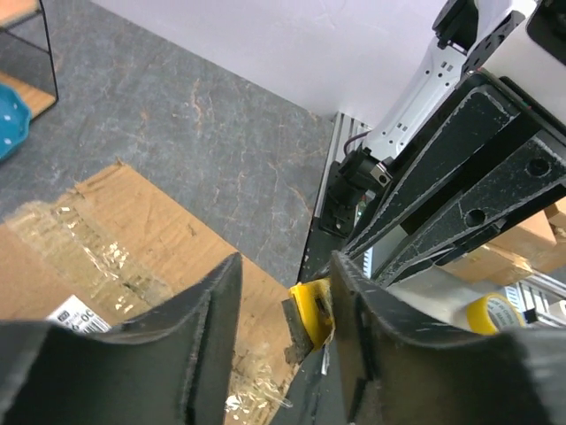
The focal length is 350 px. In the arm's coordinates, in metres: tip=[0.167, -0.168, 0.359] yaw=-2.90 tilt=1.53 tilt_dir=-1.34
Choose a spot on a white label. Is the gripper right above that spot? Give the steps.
White label: at (73, 314)
Where the gripper would land: (187, 397)
Offset right in the picture ~ -0.107 m
Offset up in the picture ~ 0.018 m
Picture right, in the arm's axes = (cos(yaw), sin(yaw)) = (cos(-2.90), sin(-2.90)) = (-0.971, -0.239)
Picture up, in the arm's axes = (-sin(yaw), cos(yaw)) = (0.239, -0.971)
Move = offset right * picture right + offset up * picture up = -0.107 * (-0.971, -0.239) + 0.018 * (0.239, -0.971) = (0.108, 0.008) m
New position = tip + move = (0.167, -0.168) + (0.108, 0.008) = (0.275, -0.160) m
Distance to move = sqrt(0.108**2 + 0.008**2) = 0.108 m
Lined up (within 0.02 m)? 0.108 >= 0.02, so no
